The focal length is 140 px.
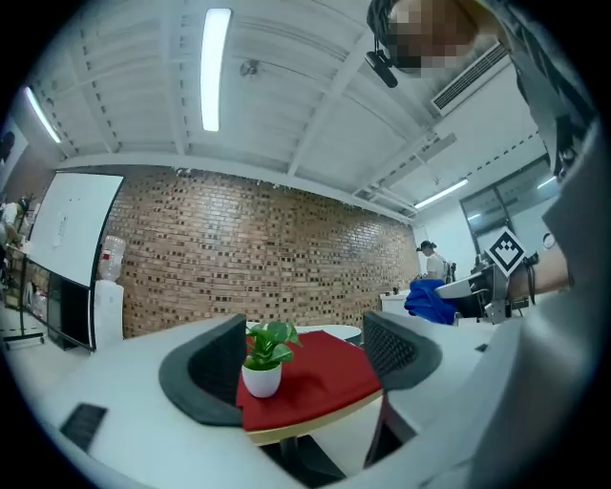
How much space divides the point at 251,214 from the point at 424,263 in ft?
15.157

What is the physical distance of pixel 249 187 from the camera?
210.9 cm

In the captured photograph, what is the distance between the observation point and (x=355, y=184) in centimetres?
310.2

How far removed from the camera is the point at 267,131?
1.870 m

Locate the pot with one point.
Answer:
(262,379)

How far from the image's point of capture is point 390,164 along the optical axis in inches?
87.44

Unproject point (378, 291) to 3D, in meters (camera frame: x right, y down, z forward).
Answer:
(1.401, 0.994, 2.583)

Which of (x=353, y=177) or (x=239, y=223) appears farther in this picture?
(x=353, y=177)

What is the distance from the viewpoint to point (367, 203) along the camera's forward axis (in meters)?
3.163

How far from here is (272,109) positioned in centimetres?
154.5

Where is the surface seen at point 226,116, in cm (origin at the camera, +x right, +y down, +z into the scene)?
(-114.6, -179.3, 152.7)

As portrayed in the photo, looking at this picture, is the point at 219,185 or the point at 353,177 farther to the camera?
the point at 353,177

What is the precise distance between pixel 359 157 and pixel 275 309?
286.6cm

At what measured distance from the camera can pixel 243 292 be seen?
5.356ft

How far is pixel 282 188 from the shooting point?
235.8 cm

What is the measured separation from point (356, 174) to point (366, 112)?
51.79 inches

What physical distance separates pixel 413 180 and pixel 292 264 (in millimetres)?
3255
